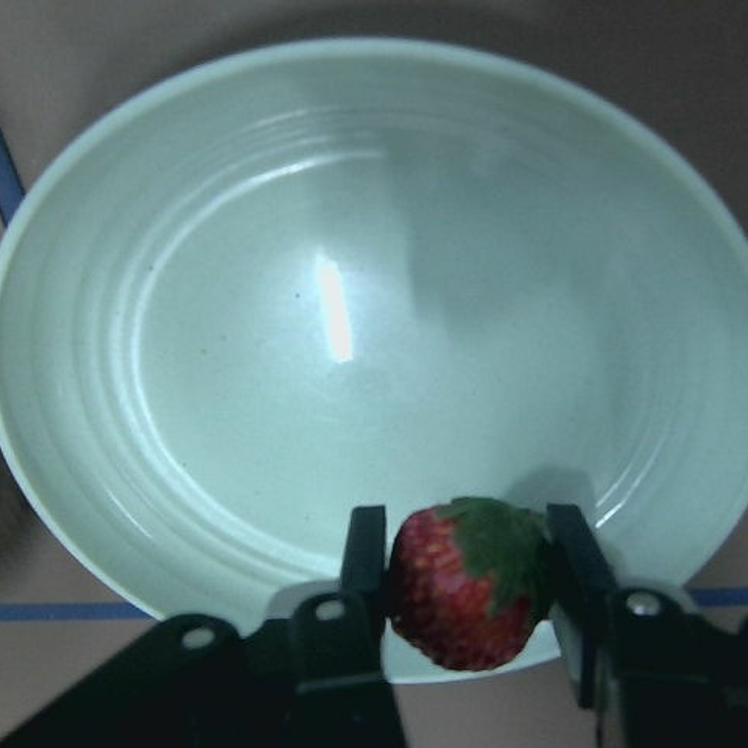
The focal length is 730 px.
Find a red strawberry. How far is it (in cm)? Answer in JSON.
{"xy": [468, 580], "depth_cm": 13.7}
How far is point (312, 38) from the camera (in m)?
0.156
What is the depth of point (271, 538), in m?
0.231
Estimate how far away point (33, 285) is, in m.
0.168
